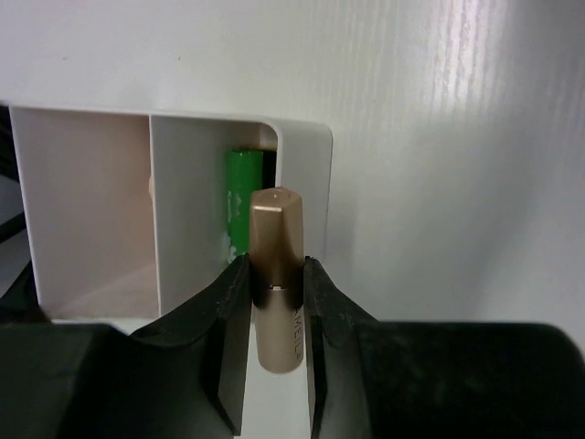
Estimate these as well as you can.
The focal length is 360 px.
<question>Would you say the tan-gold tube located at x=274, y=274 is behind the surface at x=144, y=94, depth-wise, from the camera's view? Return a boolean.</question>
<answer>false</answer>
<question>The surface at x=260, y=199 is how far from the camera?</question>
<answer>123 millimetres</answer>
<question>How far off is the white box located at x=304, y=174 from whoever took this picture?</question>
<answer>172 millimetres</answer>
<question>What's the depth to the surface at x=267, y=364?</question>
<answer>148 millimetres</answer>
<question>How far is the surface at x=271, y=146 from where the picture was taken?</question>
<answer>218 millimetres</answer>
<question>farther from camera: the surface at x=157, y=158 or the surface at x=98, y=56?</question>
<answer>the surface at x=98, y=56</answer>
<question>Where along the depth axis is the surface at x=393, y=165, counting from the camera?</question>
<answer>194 millimetres</answer>
<question>I need the actual distance from the surface at x=267, y=364 to the tan-gold tube located at x=274, y=274, not the on-screen one.</question>
<answer>45 millimetres</answer>
